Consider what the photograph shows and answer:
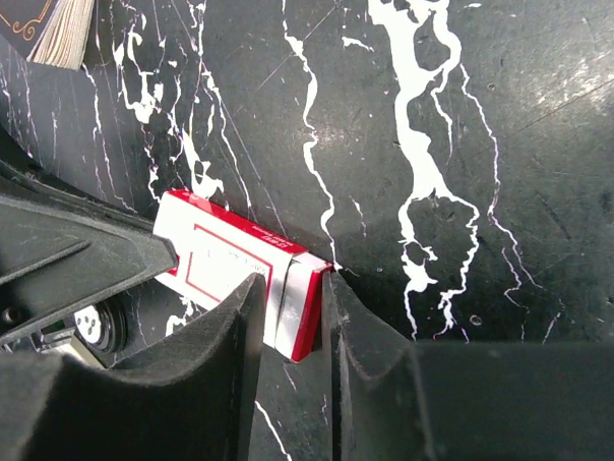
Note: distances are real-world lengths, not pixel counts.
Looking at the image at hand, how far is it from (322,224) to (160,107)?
0.097 metres

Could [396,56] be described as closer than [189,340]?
No

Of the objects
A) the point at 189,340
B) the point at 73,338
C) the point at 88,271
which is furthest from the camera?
the point at 73,338

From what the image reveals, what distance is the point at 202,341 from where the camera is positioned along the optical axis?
87 mm

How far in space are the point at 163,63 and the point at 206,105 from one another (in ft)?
0.107

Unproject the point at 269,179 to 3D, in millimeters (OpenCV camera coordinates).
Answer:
(-14, -19, 163)

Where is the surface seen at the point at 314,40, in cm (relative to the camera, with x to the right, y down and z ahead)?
(0.3, -6.1, 14.1)

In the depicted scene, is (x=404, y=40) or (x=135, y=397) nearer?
(x=135, y=397)

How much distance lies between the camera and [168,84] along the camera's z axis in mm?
188

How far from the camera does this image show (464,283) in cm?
12.5

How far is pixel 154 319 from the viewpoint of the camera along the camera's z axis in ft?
0.747

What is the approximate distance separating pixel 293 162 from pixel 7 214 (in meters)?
0.120

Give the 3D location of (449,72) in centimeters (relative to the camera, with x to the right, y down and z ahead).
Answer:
(3.8, -4.2, 11.7)

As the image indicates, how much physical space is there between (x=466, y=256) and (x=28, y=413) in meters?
0.112

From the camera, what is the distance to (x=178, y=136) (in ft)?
0.623

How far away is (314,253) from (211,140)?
6.4 cm

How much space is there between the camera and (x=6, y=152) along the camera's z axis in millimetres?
197

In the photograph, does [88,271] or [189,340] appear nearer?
[189,340]

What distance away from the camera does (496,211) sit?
11.6cm

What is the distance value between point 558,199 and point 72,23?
0.222 meters

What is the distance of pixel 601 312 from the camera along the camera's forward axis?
10.5 cm

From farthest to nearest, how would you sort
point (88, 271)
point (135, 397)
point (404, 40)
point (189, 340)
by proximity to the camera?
point (88, 271) → point (404, 40) → point (189, 340) → point (135, 397)

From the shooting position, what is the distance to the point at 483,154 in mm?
115
